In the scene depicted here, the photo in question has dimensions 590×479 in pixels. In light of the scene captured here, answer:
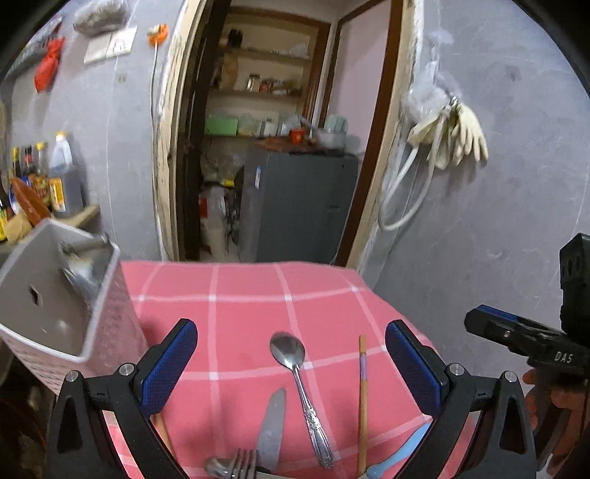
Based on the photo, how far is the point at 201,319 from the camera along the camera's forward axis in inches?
10.07

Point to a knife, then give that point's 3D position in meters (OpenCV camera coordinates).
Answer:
(271,431), at (-0.019, 0.163, 0.165)

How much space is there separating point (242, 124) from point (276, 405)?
1860 mm

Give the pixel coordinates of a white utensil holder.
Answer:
(59, 291)

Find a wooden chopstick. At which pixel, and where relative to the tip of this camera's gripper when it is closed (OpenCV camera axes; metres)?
(362, 402), offset (0.073, 0.115, 0.061)

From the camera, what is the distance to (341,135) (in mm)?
1083

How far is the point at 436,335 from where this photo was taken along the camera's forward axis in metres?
0.616

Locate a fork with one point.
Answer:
[242, 466]

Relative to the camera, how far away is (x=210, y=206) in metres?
1.448

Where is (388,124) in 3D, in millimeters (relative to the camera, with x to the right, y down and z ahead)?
(333, -458, 639)

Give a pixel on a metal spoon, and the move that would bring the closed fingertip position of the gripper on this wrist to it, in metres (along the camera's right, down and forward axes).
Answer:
[301,391], offset (0.010, 0.101, 0.071)

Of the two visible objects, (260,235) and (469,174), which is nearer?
(469,174)

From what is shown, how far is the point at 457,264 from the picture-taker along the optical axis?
55.7 cm

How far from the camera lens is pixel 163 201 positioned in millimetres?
578

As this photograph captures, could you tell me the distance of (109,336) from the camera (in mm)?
107

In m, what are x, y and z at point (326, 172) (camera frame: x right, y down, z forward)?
(0.170, -0.408, 1.039)

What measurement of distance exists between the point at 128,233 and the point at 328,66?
1777 mm

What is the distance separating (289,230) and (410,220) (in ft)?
1.958

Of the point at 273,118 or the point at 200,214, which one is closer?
the point at 200,214

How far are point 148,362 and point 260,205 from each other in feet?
3.387

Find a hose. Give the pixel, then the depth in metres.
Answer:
[434,156], 0.533 metres

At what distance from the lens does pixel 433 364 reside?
6.6 centimetres

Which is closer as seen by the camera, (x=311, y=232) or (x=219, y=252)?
(x=311, y=232)
